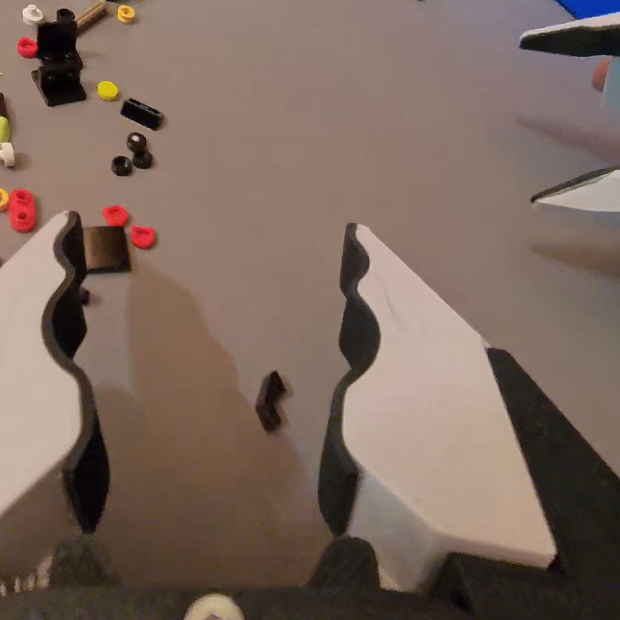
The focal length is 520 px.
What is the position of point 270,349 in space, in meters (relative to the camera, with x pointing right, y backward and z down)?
(-0.017, -0.186, 0.013)

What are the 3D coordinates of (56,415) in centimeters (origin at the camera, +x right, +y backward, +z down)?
(-3.8, -7.2, 1.5)

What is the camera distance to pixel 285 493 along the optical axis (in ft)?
0.554

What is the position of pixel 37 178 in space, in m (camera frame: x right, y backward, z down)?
(-0.099, -0.170, -0.047)

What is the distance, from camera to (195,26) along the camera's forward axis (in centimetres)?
23.5

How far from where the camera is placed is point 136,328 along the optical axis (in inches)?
6.54

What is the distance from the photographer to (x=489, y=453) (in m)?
0.079

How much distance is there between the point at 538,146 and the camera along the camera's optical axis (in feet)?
1.023

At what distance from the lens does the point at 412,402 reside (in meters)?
0.084

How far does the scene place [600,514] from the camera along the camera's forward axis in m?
0.074

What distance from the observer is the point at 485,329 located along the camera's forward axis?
236 mm

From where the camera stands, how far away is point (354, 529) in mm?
79
